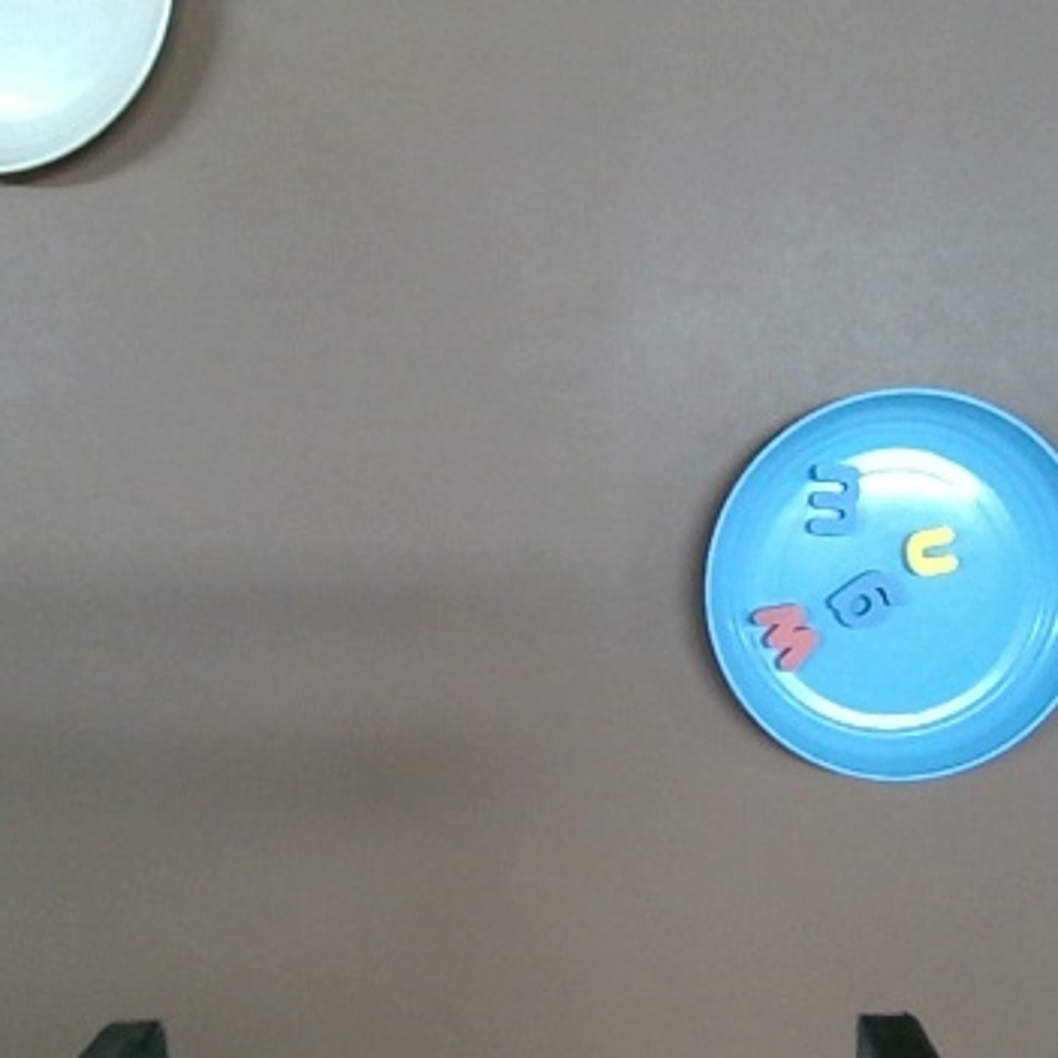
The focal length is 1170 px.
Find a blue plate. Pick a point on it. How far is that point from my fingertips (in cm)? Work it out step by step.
Where the fingertips would meet: at (517, 1035), depth ≈ 16.4 cm
Blue plate: at (905, 559), depth ≈ 59.8 cm
Forward = object depth - fingertip depth = 59.8 - 16.4 = 43.4 cm
Right of the fingertips ≈ 17.0 cm
Down from the fingertips ≈ -8.6 cm
Total distance = √(forward² + right² + down²) = √(43.4² + 17.0² + (-8.6)²) = 47.4 cm
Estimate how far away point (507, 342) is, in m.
0.591
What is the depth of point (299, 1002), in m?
0.647
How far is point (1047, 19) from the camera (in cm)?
56.3
